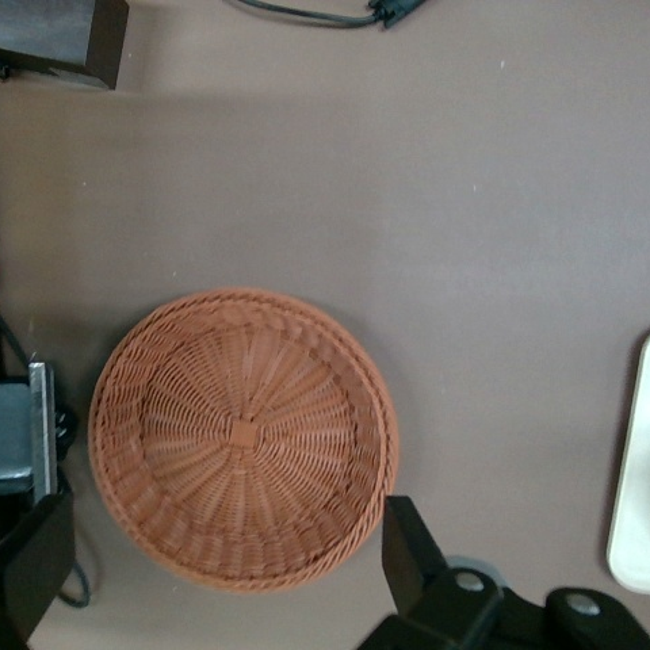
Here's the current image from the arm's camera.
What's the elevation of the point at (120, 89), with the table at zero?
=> 0 inches
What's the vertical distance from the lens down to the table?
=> 20 inches
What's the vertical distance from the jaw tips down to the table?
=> 14 inches
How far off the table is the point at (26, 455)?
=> 2 inches
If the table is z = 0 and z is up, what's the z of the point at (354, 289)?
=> 0 inches
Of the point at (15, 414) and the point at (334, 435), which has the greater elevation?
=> The point at (15, 414)
